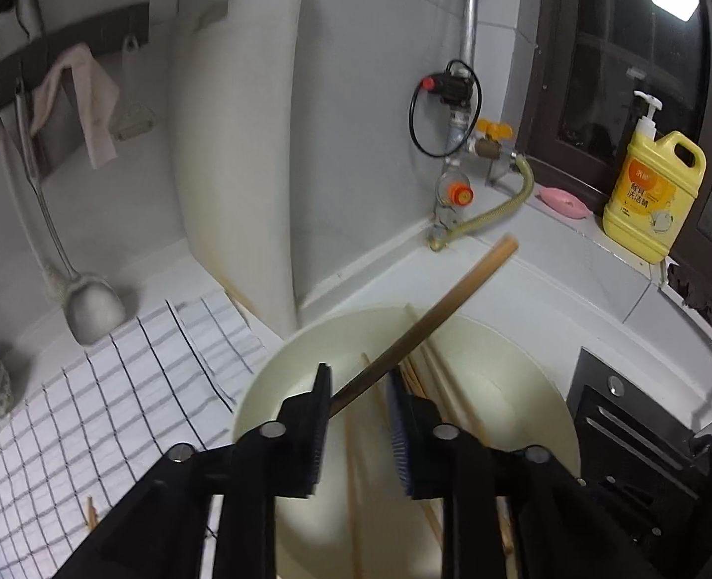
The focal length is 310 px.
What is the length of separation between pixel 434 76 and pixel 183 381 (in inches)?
19.01

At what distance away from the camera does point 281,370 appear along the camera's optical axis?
0.263 metres

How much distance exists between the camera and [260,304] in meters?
0.361

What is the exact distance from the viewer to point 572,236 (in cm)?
38.0

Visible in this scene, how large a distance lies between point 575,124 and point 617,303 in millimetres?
336

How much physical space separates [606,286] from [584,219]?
120 mm

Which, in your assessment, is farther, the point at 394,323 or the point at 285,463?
the point at 394,323

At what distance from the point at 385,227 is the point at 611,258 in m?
0.362

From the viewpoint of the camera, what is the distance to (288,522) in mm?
195

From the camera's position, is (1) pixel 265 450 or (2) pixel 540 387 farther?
(2) pixel 540 387

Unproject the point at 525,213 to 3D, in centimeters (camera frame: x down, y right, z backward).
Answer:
(-12.2, 27.0, -42.2)

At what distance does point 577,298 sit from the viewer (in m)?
0.406

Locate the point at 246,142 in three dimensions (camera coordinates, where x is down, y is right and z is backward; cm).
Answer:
(-12.9, -9.6, -23.4)

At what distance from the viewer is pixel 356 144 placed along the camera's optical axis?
30.3 cm

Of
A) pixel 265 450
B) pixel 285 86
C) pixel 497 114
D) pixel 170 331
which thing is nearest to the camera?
pixel 265 450

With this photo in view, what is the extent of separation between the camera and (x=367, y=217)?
15.35 inches

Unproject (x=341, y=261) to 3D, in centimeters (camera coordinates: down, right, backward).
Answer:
(-3.6, -1.9, -39.6)

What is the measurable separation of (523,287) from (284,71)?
472 mm

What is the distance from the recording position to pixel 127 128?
266 mm

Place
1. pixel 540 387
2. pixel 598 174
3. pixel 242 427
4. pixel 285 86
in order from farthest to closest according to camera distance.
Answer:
pixel 598 174 > pixel 540 387 > pixel 242 427 > pixel 285 86

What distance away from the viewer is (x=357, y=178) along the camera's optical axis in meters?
0.333

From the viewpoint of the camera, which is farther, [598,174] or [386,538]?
[598,174]

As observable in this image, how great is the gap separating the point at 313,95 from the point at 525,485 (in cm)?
28.9
